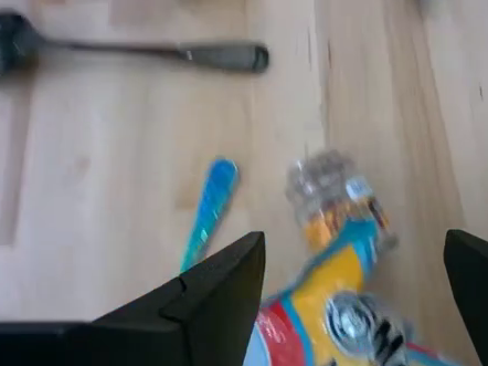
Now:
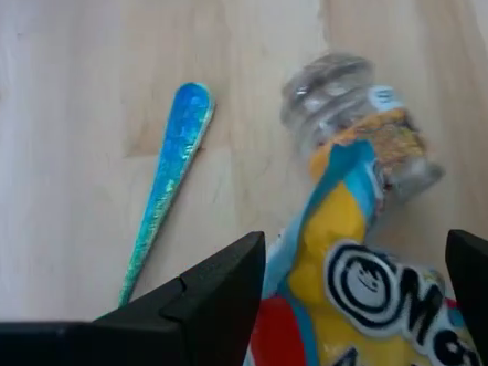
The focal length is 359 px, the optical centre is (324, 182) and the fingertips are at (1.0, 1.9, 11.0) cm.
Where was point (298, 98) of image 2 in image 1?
[300, 185]
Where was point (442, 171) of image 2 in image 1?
[396, 242]
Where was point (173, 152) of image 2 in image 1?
[207, 209]
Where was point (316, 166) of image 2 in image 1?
[308, 235]
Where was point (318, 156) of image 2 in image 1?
[312, 226]
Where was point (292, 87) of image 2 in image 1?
[295, 176]
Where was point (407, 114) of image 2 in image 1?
[373, 199]
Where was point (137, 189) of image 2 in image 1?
[180, 235]
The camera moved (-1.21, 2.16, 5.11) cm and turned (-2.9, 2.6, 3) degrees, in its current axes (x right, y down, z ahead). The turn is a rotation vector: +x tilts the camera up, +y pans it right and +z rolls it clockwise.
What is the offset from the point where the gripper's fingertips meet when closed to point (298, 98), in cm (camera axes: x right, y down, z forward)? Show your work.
Match in image 1: (300, 185)
Lens distortion: small
Without the rotation = (300, 185) rotated by (2.9, -2.6, -3) degrees = (283, 168)
Disparity in y = 168 - 98 = 70 px
Pixels from centre = 168 - 182 = -14 px
Depth = (focal length × move down - pixels from centre × move ahead) / disparity = (359 × 2.16 - (-14) × 5.11) / 70 = (775.44 - (-71.54)) / 70 = 846.98 / 70 = 12.1 cm
Right of the camera = (x - centre x) × depth / focal length = (298 - 324) × 12.1 / 359 = -0.9 cm
Down from the camera = (y - centre y) × depth / focal length = (98 - 182) × 12.1 / 359 = -2.8 cm
Offset = (right, down, depth) - fingertips = (-0.9, -2.8, 12.1) - (1.0, 1.9, 11.0) = (-1.9, -4.7, 1.1) cm
Would closing now pinch that exact spot? no
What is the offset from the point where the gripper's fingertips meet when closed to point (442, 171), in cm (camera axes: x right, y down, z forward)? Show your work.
Match in image 1: (396, 242)
Lens distortion: small
Without the rotation = (396, 242) rotated by (2.9, -2.6, -3) degrees = (381, 220)
Disparity in x = 381 - 442 = -61 px
Pixels from centre = 381 - 324 = 57 px
Depth = (focal length × move right - pixels from centre × move ahead) / disparity = (359 × (-1.21) - 57 × 5.11) / (-61) = (-434.39 - 291.27) / (-61) = -725.66 / (-61) = 11.9 cm
Right of the camera = (x - centre x) × depth / focal length = (442 - 324) × 11.9 / 359 = 3.9 cm
Down from the camera = (y - centre y) × depth / focal length = (171 - 182) × 11.9 / 359 = -0.4 cm
Offset = (right, down, depth) - fingertips = (3.9, -0.4, 11.9) - (1.0, 1.9, 11.0) = (2.9, -2.3, 0.9) cm
Would closing now pinch that exact spot? no
